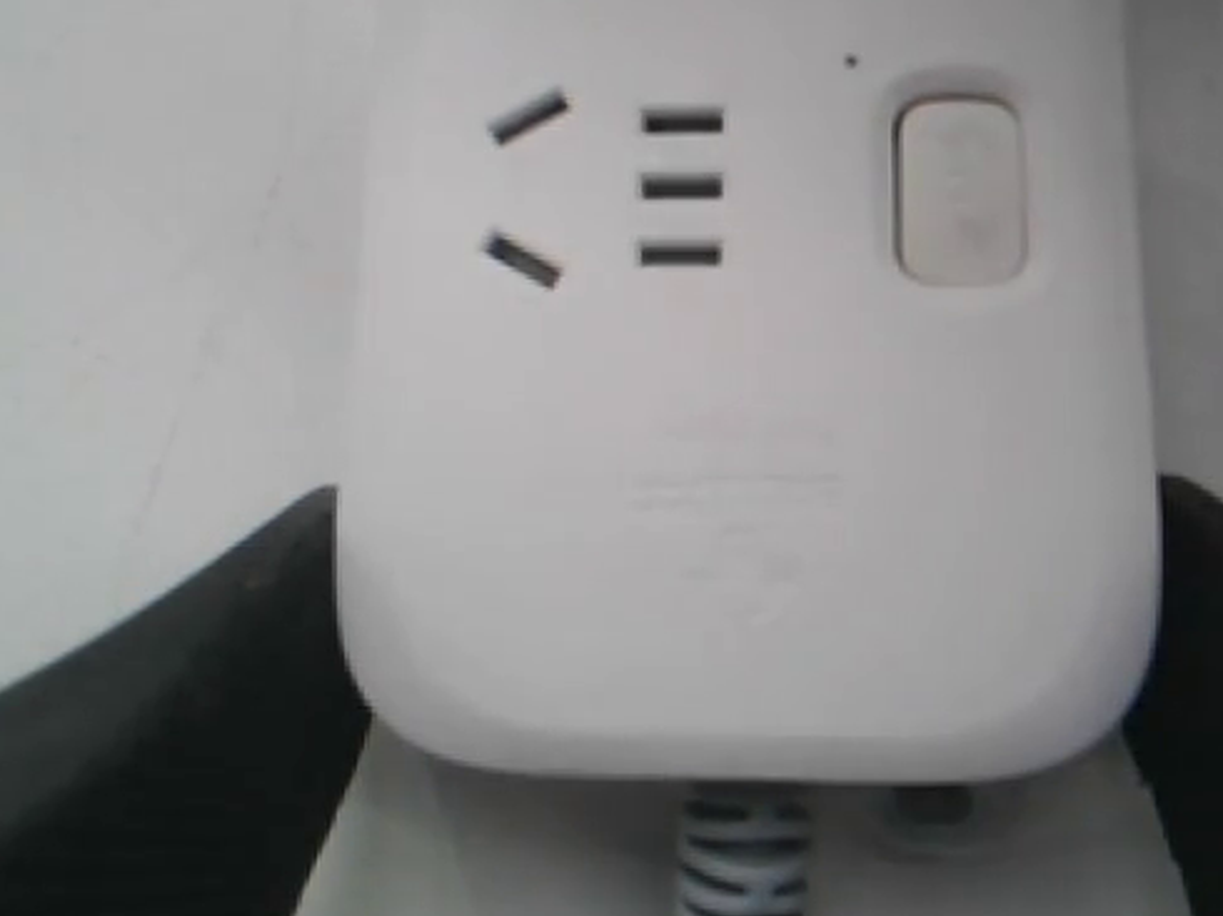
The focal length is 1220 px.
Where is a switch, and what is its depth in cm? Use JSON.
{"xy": [957, 146], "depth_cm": 11.1}
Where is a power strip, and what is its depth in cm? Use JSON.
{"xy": [752, 470], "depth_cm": 10.5}
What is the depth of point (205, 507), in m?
0.137
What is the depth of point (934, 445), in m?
0.104
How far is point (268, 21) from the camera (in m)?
0.149
